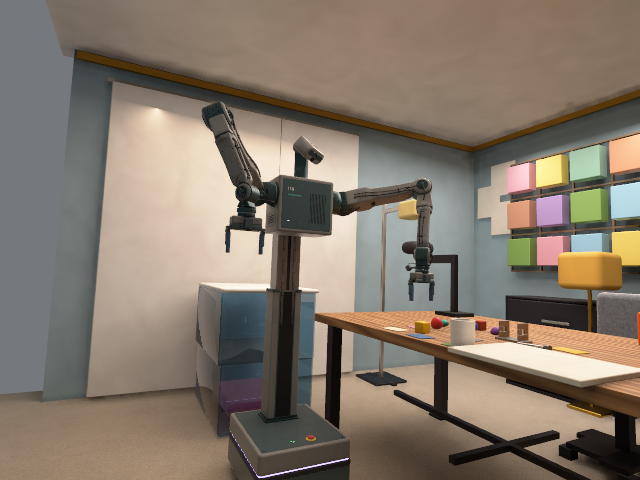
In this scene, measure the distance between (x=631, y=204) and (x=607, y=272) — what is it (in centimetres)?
70.8

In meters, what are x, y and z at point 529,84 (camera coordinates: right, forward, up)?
(1.817, 3.305, 1.349)

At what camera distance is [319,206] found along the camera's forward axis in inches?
73.62

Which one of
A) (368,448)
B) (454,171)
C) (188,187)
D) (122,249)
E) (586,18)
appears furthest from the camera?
(454,171)

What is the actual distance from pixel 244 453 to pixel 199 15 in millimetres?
2649

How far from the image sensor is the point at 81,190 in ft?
9.738

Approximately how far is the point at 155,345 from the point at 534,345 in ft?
8.905

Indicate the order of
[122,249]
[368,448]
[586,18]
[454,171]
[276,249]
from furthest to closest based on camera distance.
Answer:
[454,171] > [122,249] > [586,18] > [368,448] > [276,249]

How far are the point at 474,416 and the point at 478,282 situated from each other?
88.64 inches

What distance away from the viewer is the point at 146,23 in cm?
265.8

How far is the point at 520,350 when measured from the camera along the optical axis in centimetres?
133.0

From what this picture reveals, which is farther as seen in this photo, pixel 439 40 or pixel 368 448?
pixel 439 40

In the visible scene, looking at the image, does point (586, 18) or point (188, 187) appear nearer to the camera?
point (586, 18)

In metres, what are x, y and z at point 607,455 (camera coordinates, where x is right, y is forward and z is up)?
(1.544, 2.046, -1.157)

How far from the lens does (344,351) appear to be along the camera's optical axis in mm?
3829

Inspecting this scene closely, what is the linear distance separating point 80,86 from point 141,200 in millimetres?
1000

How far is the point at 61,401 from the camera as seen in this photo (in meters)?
2.804

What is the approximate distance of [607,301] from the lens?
2416mm

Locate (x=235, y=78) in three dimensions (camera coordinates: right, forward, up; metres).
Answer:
(-0.750, 3.382, 1.433)

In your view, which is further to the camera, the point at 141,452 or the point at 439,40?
the point at 439,40

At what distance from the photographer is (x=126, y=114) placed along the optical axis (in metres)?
3.069

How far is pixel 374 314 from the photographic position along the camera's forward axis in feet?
8.237

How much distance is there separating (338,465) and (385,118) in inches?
134.74
